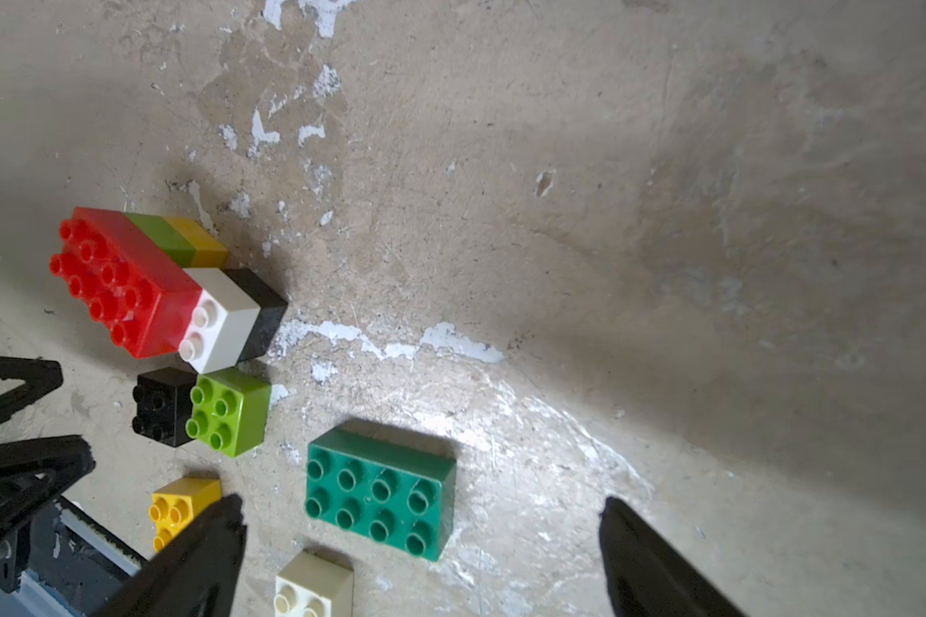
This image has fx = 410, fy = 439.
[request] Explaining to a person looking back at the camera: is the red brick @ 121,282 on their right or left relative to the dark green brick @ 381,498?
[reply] right
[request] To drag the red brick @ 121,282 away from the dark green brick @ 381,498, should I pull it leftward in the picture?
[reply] yes
